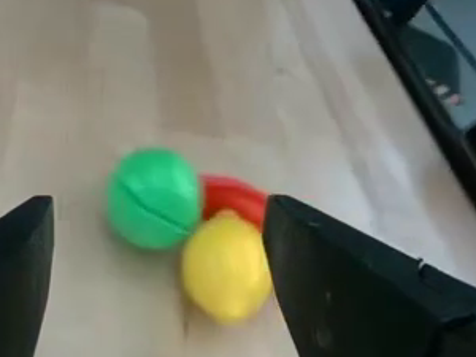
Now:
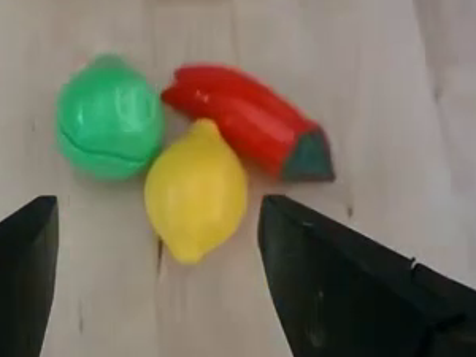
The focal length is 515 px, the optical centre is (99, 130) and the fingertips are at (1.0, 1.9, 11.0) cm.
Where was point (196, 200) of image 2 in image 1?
[235, 265]
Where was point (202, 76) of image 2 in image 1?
[217, 183]
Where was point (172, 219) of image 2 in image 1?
[211, 278]
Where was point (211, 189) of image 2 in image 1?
[249, 258]
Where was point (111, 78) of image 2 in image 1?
[164, 159]
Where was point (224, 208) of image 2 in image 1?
[259, 274]
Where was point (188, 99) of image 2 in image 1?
[212, 196]
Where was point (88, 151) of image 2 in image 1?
[146, 209]
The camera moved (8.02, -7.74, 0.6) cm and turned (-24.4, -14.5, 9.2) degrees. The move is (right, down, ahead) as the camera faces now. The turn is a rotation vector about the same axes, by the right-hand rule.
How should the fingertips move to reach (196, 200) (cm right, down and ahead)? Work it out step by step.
Same point in image 1: (235, 265)
Lens distortion: small
Corrected for the turn = (235, 265) rotated by (24.4, 14.5, -9.2) degrees = (391, 7)
Parallax in x = 391 - 196 = 195 px
Pixels from centre = 391 - 99 = 292 px
Depth = (focal length * move right - pixels from centre * move ahead) / parallax = (515 * 8.02 - 292 * 0.6) / 195 = (4130.3 - 175.2) / 195 = 3955.1 / 195 = 20.3 cm
Right of the camera = (x - centre x) * depth / focal length = (196 - 99) * 20.3 / 515 = 3.8 cm
Down from the camera = (y - centre y) * depth / focal length = (200 - 130) * 20.3 / 515 = 2.8 cm
From the fingertips = (right, down, depth) - fingertips = (3.8, 2.8, 20.3) - (1.0, 1.9, 11.0) = (2.8, 0.9, 9.3) cm
Between the fingers? no
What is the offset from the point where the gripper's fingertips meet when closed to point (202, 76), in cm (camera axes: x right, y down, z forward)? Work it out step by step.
Same point in image 1: (217, 183)
Lens distortion: small
Corrected for the turn = (217, 183) rotated by (24.4, 14.5, -9.2) degrees = (369, -85)
Parallax in x = 369 - 202 = 167 px
Pixels from centre = 369 - 99 = 270 px
Depth = (focal length * move right - pixels from centre * move ahead) / parallax = (515 * 8.02 - 270 * 0.6) / 167 = (4130.3 - 162) / 167 = 3968.3 / 167 = 23.8 cm
Right of the camera = (x - centre x) * depth / focal length = (202 - 99) * 23.8 / 515 = 4.8 cm
Down from the camera = (y - centre y) * depth / focal length = (76 - 130) * 23.8 / 515 = -2.5 cm
From the fingertips = (right, down, depth) - fingertips = (4.8, -2.5, 23.8) - (1.0, 1.9, 11.0) = (3.8, -4.4, 12.8) cm
Between the fingers? no
